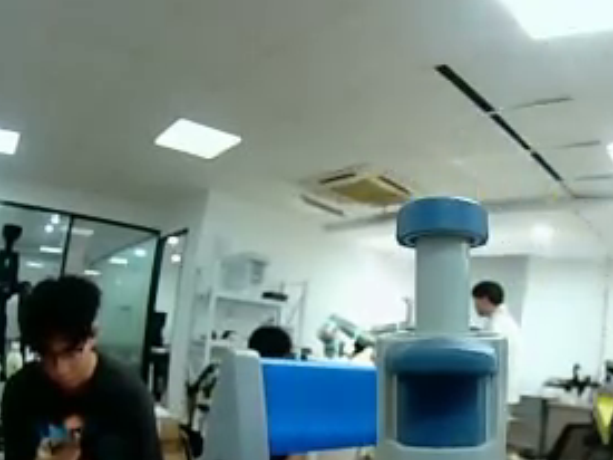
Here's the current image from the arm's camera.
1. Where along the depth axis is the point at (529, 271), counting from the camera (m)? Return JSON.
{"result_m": 5.426}
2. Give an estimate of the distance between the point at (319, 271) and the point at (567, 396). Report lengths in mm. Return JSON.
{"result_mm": 3236}
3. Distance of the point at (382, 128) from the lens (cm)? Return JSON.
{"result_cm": 341.4}
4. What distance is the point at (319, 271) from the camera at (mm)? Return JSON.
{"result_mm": 5848}
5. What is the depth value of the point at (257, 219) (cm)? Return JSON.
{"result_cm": 546.4}
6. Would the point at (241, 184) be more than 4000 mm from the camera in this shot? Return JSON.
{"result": true}
